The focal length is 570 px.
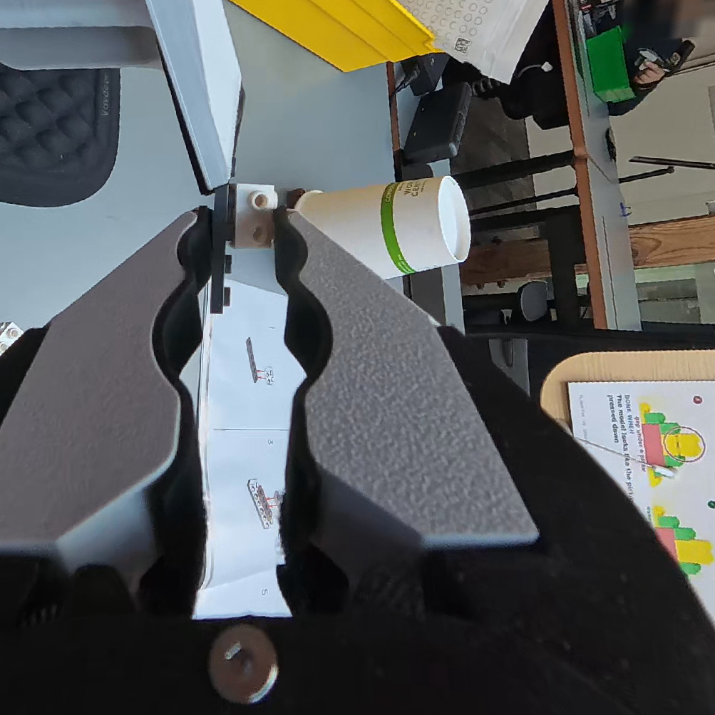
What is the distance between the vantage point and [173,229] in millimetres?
114

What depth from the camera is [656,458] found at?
1.911 ft

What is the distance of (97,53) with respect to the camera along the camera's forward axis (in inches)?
5.05

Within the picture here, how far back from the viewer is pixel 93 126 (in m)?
0.269

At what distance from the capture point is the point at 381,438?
80 mm

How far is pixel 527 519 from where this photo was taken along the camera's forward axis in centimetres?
7.5

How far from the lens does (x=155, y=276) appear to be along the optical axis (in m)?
0.101

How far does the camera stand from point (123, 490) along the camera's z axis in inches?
2.68

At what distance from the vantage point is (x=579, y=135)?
1.737 meters
